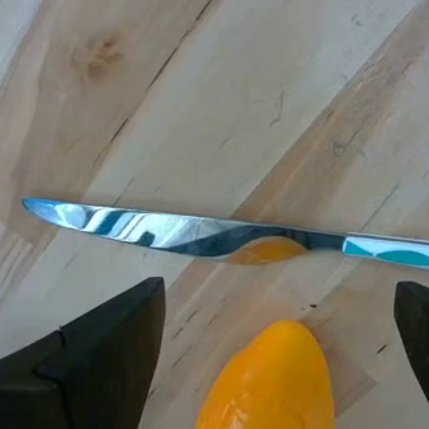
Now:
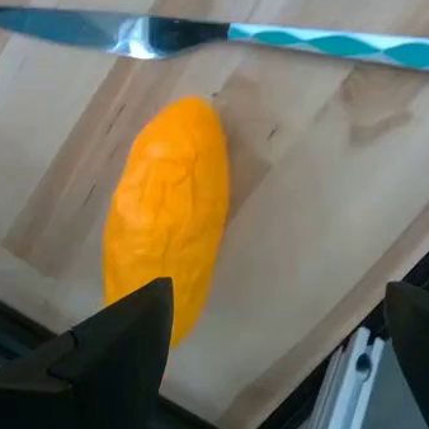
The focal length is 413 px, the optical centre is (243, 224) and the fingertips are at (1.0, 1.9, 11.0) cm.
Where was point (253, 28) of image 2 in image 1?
[377, 245]
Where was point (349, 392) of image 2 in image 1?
out of view
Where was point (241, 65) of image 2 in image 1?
[351, 275]
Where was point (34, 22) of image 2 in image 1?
[90, 217]
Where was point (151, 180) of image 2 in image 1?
out of view
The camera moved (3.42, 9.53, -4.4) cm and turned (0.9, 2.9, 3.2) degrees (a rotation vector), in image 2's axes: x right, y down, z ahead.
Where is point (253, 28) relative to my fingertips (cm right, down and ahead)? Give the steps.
In image 1: (377, 245)
Lens distortion: small
Without the rotation = (377, 245) rotated by (-0.9, -2.9, -3.2) degrees = (355, 244)
Parallax in y = 244 − 28 = 216 px
Pixels from centre = 244 − 224 = 20 px
Depth = (focal length × move down − pixels from centre × move ahead) / parallax = (413 × 9.53 − 20 × (-4.4)) / 216 = (3935.89 − (-88)) / 216 = 4023.89 / 216 = 18.6 cm
Right of the camera = (x − centre x) × depth / focal length = (253 − 243) × 18.6 / 413 = 0.5 cm
Down from the camera = (y − centre y) × depth / focal length = (28 − 224) × 18.6 / 413 = -8.8 cm
From the fingertips = (right, down, depth) − fingertips = (0.5, -8.8, 18.6) − (1.0, 1.9, 11.0) = (-0.5, -10.7, 7.6) cm
Between the fingers? no
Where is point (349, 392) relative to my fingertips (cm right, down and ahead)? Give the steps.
In image 1: out of view, so can't triangulate
Depth ≈ 22.1 cm
Right of the camera = (x − centre x) × depth / focal length = (349 − 243) × 22.1 / 413 = 5.7 cm
Down from the camera = (y − centre y) × depth / focal length = (392 − 224) × 22.1 / 413 = 9.0 cm
From the fingertips = (right, down, depth) − fingertips = (5.7, 9.0, 22.1) − (1.0, 1.9, 11.0) = (4.7, 7.1, 11.1) cm
Between the fingers? no
